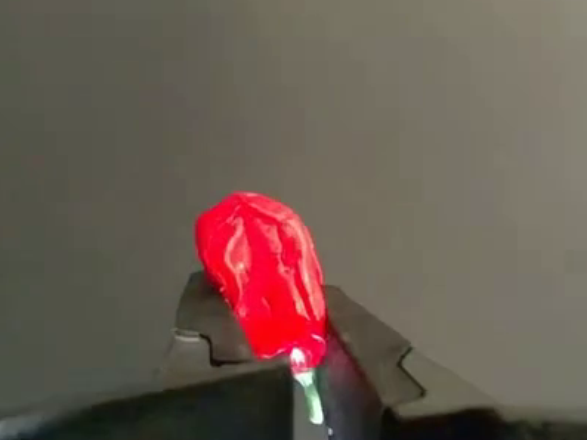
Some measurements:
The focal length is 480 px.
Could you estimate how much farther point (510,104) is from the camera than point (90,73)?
0.040 metres.
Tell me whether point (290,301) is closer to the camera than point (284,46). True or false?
True.
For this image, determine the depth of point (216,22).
0.261 metres.
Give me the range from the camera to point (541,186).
0.265 metres.
